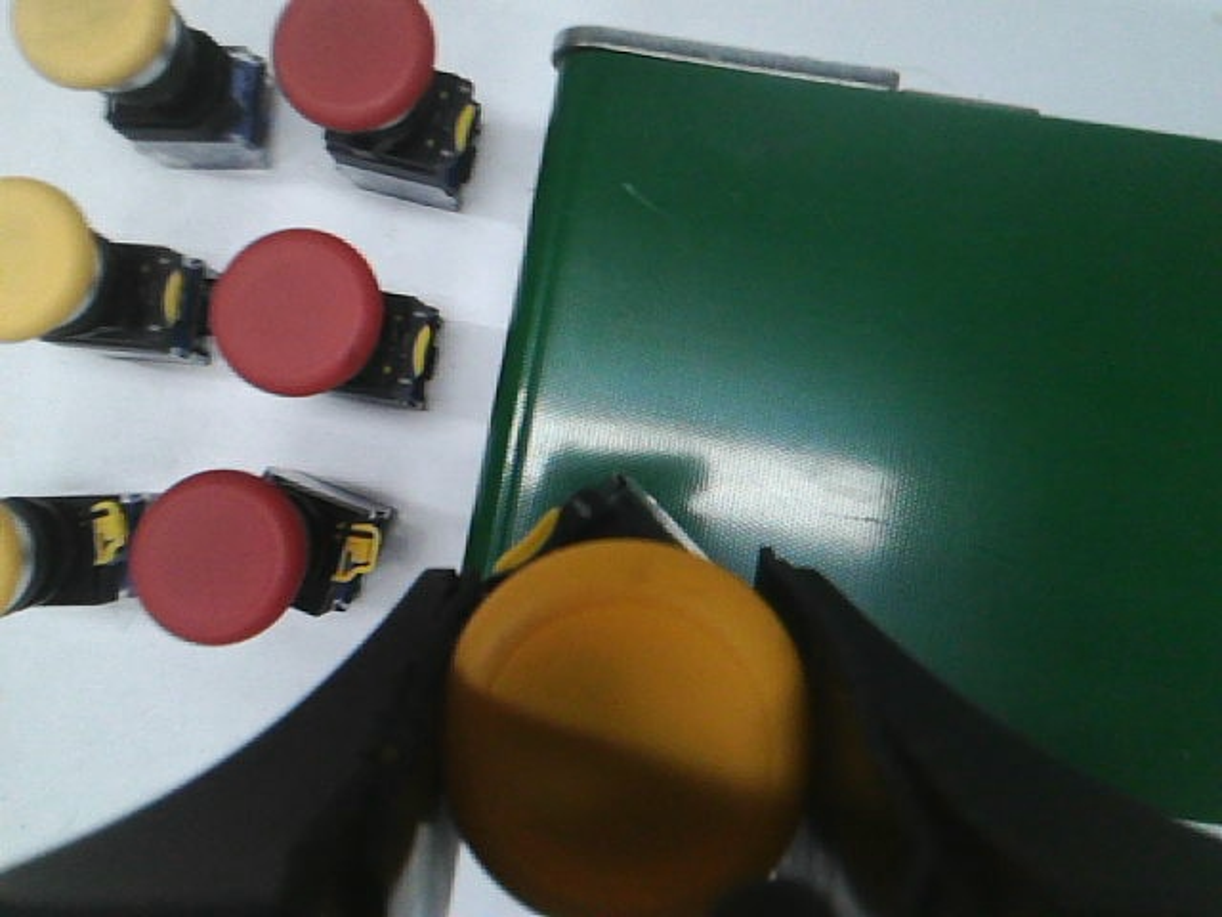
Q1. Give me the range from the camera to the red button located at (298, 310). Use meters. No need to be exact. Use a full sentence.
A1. The z-distance from the camera to the red button located at (298, 310) is 0.21 meters.

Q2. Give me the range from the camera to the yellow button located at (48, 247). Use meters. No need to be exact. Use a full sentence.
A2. The z-distance from the camera to the yellow button located at (48, 247) is 0.21 meters.

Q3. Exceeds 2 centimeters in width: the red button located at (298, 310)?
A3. yes

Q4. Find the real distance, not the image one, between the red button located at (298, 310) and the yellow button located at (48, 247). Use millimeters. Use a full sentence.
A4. The segment joining the red button located at (298, 310) and the yellow button located at (48, 247) has a length of 59 millimeters.

